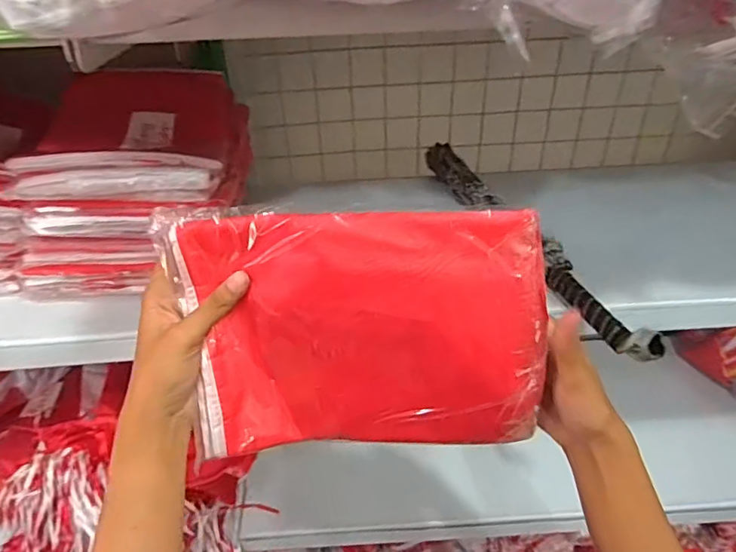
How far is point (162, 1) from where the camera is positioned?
0.893 feet

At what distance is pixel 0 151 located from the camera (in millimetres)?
605

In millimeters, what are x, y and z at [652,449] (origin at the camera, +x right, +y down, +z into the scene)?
(476, 290, 863)

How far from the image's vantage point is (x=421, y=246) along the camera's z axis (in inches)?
12.73

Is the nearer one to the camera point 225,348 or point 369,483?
point 225,348

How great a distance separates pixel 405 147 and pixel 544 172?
0.23 meters

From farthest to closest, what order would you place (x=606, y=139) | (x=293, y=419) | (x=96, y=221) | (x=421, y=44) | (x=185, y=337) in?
(x=606, y=139), (x=421, y=44), (x=96, y=221), (x=293, y=419), (x=185, y=337)

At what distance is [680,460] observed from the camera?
83.9cm

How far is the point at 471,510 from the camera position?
71.3 centimetres

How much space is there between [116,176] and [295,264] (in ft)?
0.82

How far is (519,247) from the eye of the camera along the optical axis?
12.29 inches

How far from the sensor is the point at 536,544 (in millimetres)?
919

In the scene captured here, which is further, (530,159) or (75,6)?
(530,159)

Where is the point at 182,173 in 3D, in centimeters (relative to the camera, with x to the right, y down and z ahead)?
(-17.8, -9.8, 49.6)

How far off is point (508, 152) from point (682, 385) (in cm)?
47.8

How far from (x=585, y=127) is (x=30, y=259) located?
0.76 meters

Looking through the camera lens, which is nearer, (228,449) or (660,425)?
(228,449)

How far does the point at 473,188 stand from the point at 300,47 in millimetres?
306

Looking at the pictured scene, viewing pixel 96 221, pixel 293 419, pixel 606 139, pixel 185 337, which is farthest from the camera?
pixel 606 139

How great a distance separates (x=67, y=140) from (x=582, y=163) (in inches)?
28.53

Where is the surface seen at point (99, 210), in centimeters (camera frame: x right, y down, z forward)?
(-25.6, -6.3, 49.2)

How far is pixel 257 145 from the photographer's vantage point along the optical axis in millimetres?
783

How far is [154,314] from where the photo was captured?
0.36 metres
